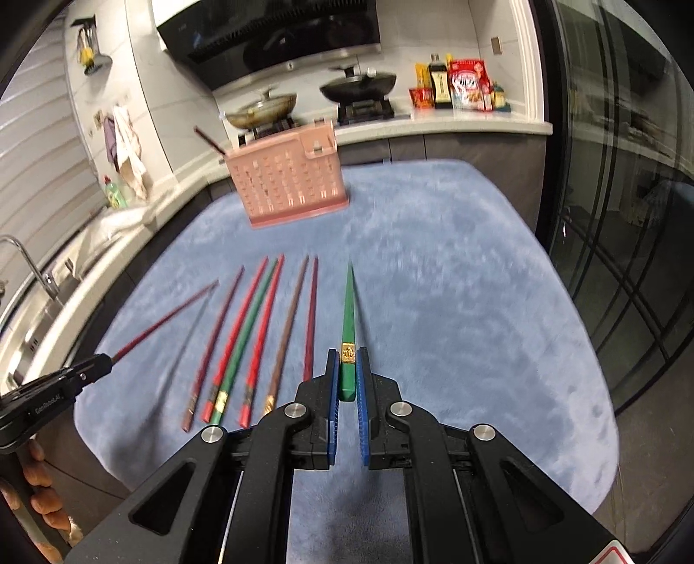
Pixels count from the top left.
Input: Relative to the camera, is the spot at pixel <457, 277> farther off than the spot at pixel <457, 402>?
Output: yes
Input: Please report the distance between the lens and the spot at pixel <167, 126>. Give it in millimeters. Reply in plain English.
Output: I'd estimate 748 millimeters.
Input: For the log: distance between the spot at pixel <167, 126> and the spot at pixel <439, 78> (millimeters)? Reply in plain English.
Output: roughly 1137 millimeters
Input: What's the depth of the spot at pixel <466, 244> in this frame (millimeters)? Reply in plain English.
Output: The spot at pixel <466, 244> sits about 316 millimeters away.
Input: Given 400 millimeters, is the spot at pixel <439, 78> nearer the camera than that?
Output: no
